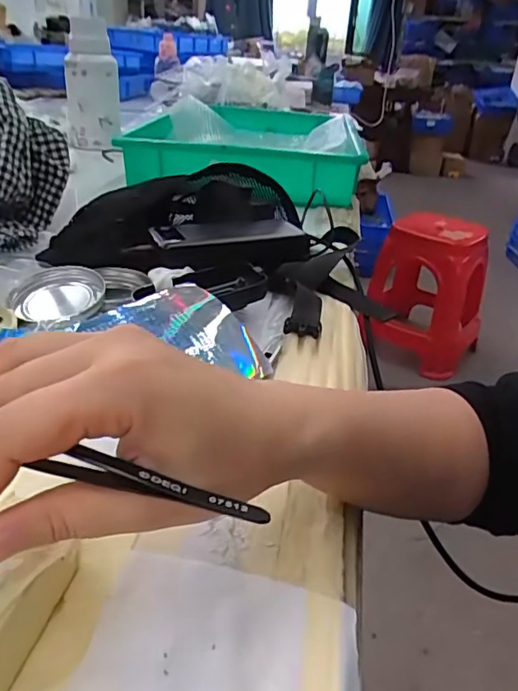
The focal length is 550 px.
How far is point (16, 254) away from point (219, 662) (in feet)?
1.510

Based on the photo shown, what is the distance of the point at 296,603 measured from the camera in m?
0.245

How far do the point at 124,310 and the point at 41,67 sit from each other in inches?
71.43

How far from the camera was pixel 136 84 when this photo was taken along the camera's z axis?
2.042 m

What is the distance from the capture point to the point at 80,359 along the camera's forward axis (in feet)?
0.635

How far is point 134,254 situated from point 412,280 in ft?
5.568

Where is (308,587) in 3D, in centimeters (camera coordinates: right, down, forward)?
(2.3, 11.0, 25.3)

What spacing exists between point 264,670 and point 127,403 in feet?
0.409

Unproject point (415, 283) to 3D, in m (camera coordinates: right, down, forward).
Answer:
(0.604, -0.239, 2.136)

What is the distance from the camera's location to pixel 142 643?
0.225m

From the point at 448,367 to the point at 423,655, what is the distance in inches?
42.27

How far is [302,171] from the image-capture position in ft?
2.546

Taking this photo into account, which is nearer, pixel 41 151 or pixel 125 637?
pixel 125 637

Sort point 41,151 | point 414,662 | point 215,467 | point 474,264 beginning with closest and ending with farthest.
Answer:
point 215,467 < point 41,151 < point 414,662 < point 474,264

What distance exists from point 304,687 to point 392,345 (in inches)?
64.76

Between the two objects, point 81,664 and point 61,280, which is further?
point 61,280

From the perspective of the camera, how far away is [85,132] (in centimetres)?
106.8

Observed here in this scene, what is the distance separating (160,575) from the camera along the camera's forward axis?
0.251m

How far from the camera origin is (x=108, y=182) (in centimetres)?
99.3

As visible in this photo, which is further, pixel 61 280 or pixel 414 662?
pixel 414 662

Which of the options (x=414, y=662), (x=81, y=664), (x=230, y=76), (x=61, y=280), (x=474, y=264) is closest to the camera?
(x=81, y=664)

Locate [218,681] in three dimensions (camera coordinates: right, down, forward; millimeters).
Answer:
(-16, 129, 214)

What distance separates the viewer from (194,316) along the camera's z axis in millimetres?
425
